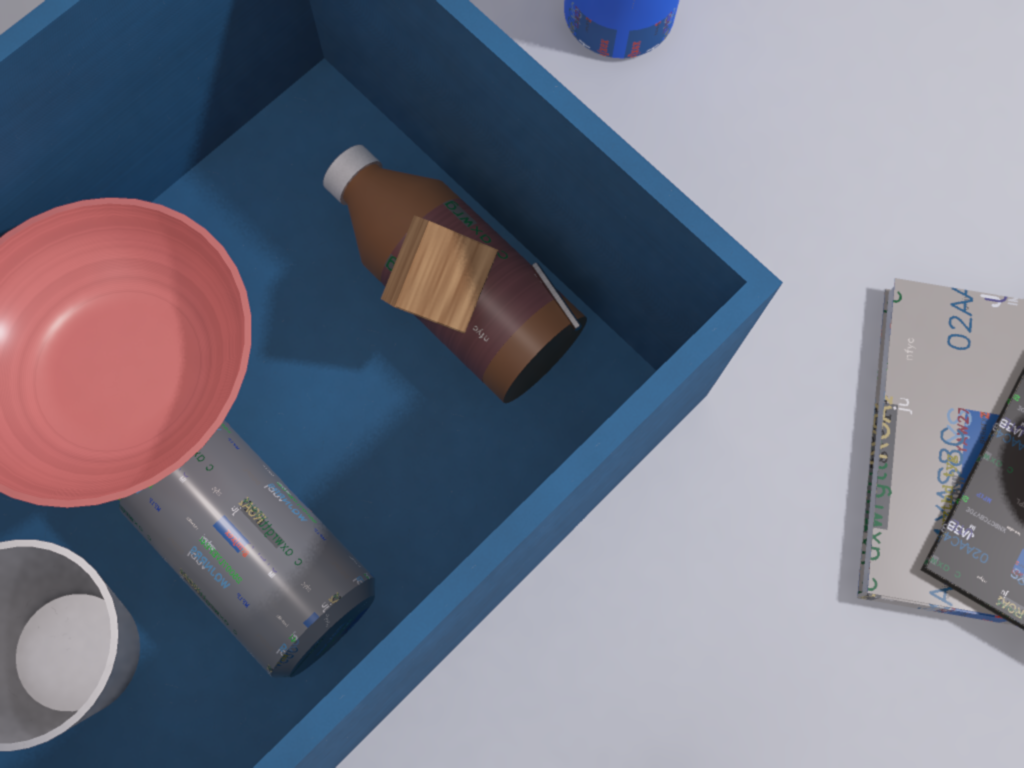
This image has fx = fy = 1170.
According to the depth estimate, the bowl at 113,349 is 55.6cm from the camera.
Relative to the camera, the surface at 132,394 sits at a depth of 54.8cm.
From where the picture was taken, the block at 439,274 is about 54.7cm away.
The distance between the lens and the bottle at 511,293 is 57.1cm.
